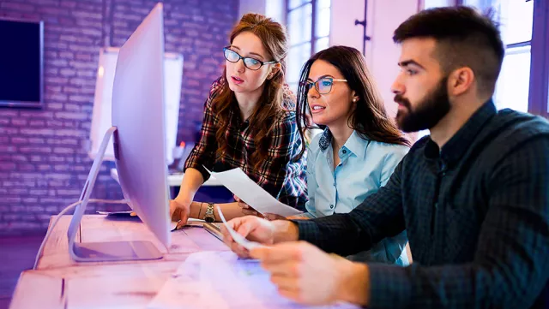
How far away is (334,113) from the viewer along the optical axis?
1556 mm

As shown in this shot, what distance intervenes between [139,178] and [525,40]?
169cm

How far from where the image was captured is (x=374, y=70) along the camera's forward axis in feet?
9.30

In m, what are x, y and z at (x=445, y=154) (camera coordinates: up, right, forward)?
(0.00, 0.33, 0.98)

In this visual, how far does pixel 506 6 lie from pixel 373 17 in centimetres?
88

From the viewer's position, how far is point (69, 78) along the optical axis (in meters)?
4.93

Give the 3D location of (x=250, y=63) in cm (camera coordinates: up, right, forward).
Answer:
(31, -8, 175)

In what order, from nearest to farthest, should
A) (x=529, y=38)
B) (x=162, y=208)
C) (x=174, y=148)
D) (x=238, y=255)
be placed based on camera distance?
(x=162, y=208)
(x=238, y=255)
(x=529, y=38)
(x=174, y=148)

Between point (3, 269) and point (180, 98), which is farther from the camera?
point (180, 98)

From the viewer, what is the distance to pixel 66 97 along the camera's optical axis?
16.2 feet

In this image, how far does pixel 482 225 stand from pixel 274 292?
36cm

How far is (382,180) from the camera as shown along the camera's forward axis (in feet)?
4.82

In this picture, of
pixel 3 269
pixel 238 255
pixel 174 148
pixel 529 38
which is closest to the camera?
pixel 238 255

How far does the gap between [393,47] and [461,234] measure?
78.0 inches

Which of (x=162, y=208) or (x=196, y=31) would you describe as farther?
(x=196, y=31)

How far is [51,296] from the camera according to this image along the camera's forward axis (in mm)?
867

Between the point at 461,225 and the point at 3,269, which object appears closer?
the point at 461,225

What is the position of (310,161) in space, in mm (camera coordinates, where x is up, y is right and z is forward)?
(-23, 120, 1733)

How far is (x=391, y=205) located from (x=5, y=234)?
4.61m

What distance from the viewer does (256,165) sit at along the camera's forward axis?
183cm

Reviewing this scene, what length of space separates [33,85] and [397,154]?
14.1 ft

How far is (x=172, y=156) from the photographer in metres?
4.95

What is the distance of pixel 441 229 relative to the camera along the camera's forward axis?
38.8 inches
